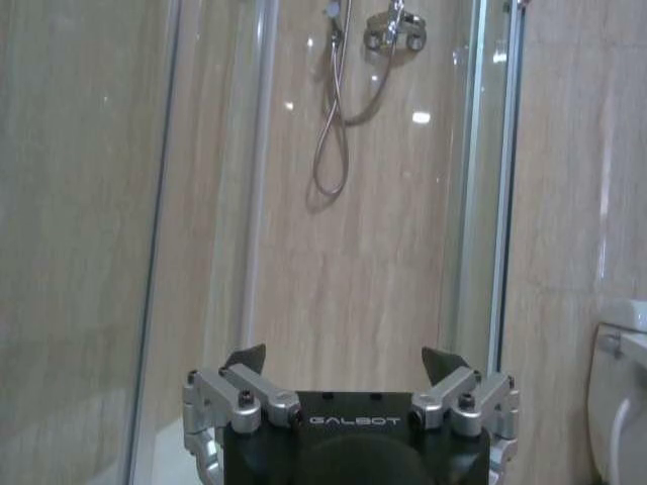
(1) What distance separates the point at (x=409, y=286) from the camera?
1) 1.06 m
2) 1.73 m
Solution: 1) 1.06 m
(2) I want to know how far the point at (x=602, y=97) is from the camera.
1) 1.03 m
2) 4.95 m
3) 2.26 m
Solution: 1) 1.03 m
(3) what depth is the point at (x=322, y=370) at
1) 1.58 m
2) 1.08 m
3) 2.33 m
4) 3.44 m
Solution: 2) 1.08 m
